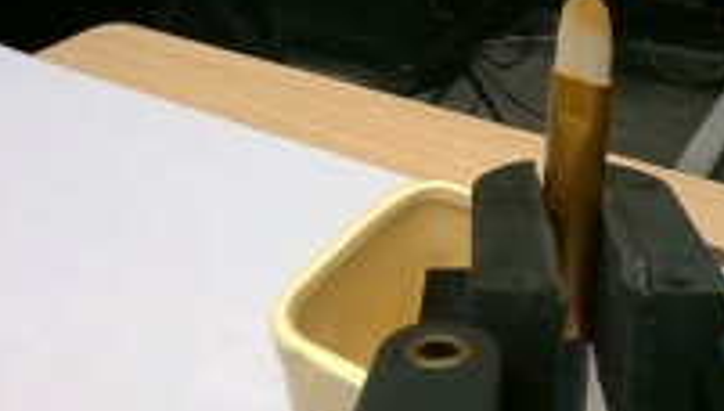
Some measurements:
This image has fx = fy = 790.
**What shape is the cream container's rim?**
Squarish with rounded corners

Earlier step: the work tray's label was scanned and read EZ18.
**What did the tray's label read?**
EZ18

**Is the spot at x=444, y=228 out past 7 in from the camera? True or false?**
true

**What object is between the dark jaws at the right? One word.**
Brush

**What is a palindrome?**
A palindrome is a word or phrase that reads the same forwards and backwards.

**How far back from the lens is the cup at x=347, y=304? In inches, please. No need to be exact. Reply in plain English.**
That's 10 in.

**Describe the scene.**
A dark gripper holds a brush with a gold-colored ferrule and pale bristles pointing up, next to a cream cup-like container. A large white sheet or surface lies on a light wooden table. The background is dark, with some cables visible.

